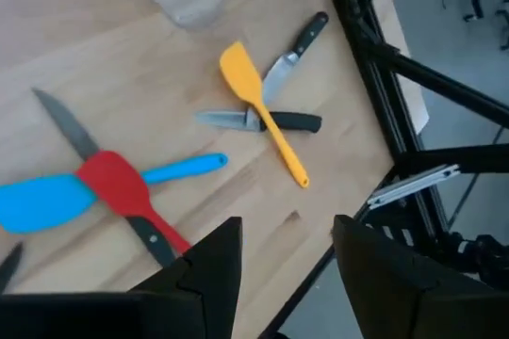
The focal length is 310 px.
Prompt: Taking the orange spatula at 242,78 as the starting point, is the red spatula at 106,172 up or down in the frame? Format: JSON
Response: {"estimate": "down"}

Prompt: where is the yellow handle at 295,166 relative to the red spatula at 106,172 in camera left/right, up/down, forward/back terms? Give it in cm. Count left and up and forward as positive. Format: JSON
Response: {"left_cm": -17.9, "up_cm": 0.9, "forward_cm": 14.0}

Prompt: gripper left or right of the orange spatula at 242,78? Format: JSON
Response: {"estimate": "right"}

